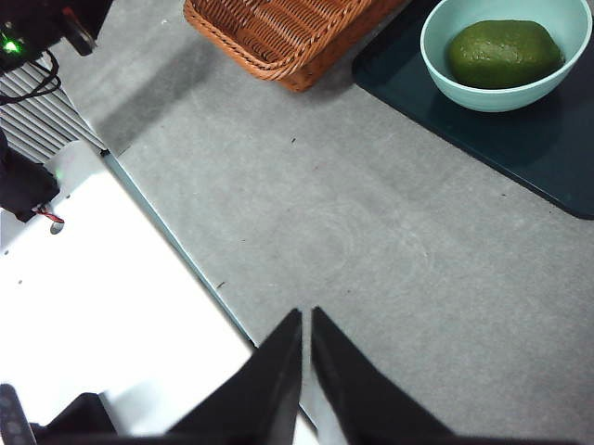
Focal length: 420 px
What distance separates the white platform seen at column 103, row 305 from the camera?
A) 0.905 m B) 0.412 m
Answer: B
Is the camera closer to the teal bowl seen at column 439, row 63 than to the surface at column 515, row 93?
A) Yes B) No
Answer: B
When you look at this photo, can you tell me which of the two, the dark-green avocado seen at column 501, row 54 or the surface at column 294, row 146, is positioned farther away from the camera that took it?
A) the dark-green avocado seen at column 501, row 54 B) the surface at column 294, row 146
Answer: B
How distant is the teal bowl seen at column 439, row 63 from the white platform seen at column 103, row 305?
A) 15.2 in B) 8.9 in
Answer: A
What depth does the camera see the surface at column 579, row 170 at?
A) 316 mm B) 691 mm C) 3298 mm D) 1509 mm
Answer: A
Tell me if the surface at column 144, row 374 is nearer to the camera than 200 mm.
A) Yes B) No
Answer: B
